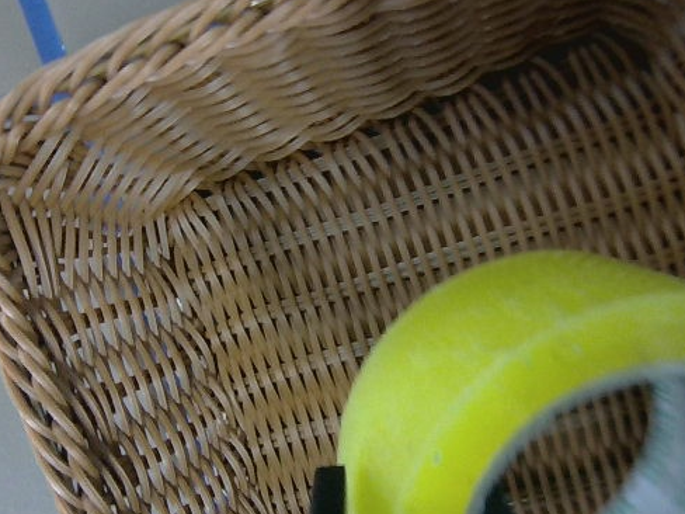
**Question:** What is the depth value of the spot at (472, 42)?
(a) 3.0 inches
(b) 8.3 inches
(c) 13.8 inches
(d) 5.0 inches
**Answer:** b

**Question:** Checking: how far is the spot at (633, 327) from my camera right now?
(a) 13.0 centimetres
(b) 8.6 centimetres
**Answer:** a

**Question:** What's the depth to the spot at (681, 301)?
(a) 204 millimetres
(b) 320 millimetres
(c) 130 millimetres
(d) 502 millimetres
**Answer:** c

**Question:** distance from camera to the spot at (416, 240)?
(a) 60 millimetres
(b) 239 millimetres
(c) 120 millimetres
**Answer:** b

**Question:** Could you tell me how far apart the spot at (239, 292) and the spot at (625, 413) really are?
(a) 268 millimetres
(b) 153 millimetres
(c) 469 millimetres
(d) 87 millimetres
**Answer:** b

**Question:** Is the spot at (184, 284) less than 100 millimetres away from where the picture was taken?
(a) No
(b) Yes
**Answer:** a

